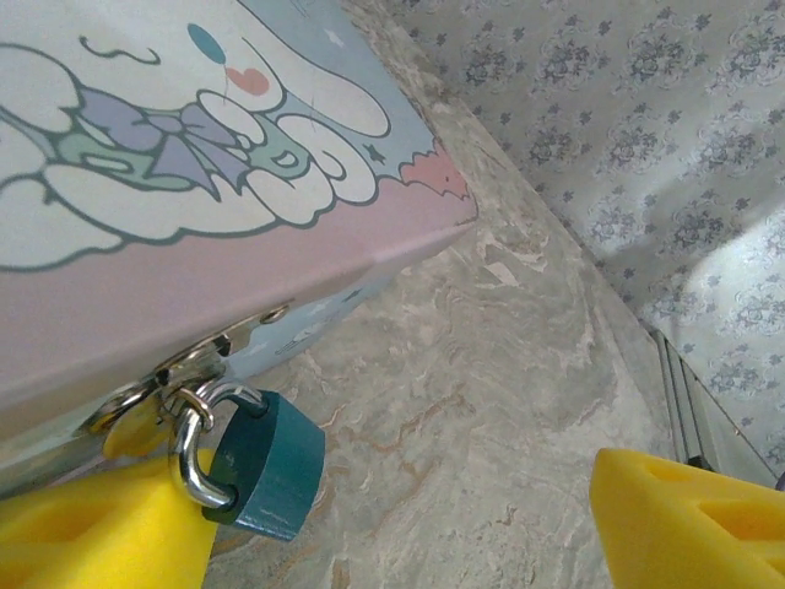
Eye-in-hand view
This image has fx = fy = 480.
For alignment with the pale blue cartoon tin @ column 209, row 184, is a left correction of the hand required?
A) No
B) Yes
B
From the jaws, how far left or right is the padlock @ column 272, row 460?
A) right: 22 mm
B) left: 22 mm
B
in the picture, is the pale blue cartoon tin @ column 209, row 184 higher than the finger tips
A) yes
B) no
A
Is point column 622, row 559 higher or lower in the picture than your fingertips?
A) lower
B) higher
A
